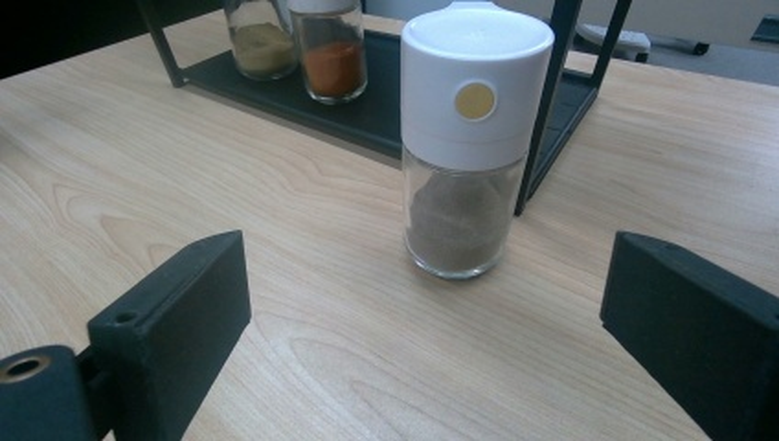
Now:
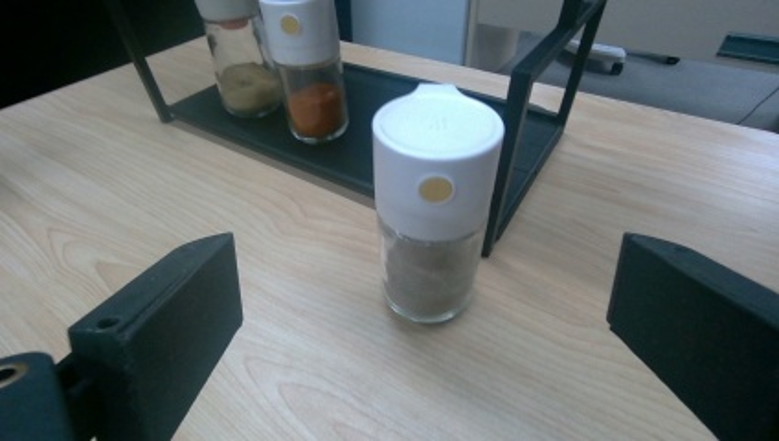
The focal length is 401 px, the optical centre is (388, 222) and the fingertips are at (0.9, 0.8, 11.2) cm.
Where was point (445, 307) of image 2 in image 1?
[475, 261]
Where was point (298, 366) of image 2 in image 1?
[312, 322]
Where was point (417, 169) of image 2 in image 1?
[455, 75]
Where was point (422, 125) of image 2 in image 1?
[459, 32]
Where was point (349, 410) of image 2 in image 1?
[369, 368]
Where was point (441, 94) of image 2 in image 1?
[479, 9]
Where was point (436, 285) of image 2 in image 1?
[467, 230]
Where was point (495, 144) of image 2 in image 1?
[544, 48]
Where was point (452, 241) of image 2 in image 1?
[491, 171]
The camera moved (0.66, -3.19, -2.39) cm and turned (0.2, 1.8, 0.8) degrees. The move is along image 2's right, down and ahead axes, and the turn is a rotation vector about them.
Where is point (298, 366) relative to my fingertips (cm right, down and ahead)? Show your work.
Same point in image 1: (312, 322)
Lens distortion: small
With the camera's turn undone = (312, 322) rotated by (-0.2, -1.8, -0.8) degrees = (300, 325)
Parallax in y = 325 - 366 = -41 px
Pixels from centre = 325 - 222 = 103 px
Depth = (focal length × move down - pixels from centre × move ahead) / parallax = (401 × (-3.19) - 103 × (-2.39)) / (-41) = (-1279.19 - (-246.17)) / (-41) = -1033.02 / (-41) = 25.2 cm
Right of the camera = (x - centre x) × depth / focal length = (298 - 388) × 25.2 / 401 = -5.7 cm
Down from the camera = (y - centre y) × depth / focal length = (366 - 222) × 25.2 / 401 = 9.0 cm
Offset = (right, down, depth) - fingertips = (-5.7, 9.0, 25.2) - (0.9, 0.8, 11.2) = (-6.6, 8.2, 14.0) cm
Would the fingertips close on that exact spot? no
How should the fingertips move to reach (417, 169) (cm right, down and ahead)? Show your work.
Same point in image 1: (455, 75)
Lens distortion: small
With the camera's turn undone = (455, 75) rotated by (-0.2, -1.8, -0.8) degrees = (440, 76)
Parallax in y = 76 - 169 = -93 px
Pixels from centre = 76 - 222 = -146 px
Depth = (focal length × move down - pixels from centre × move ahead) / parallax = (401 × (-3.19) - (-146) × (-2.39)) / (-93) = (-1279.19 - 348.94) / (-93) = -1628.13 / (-93) = 17.5 cm
Right of the camera = (x - centre x) × depth / focal length = (417 - 388) × 17.5 / 401 = 1.3 cm
Down from the camera = (y - centre y) × depth / focal length = (169 - 222) × 17.5 / 401 = -2.3 cm
Offset = (right, down, depth) - fingertips = (1.3, -2.3, 17.5) - (0.9, 0.8, 11.2) = (0.4, -3.1, 6.3) cm
Would the fingertips close on that exact spot? no
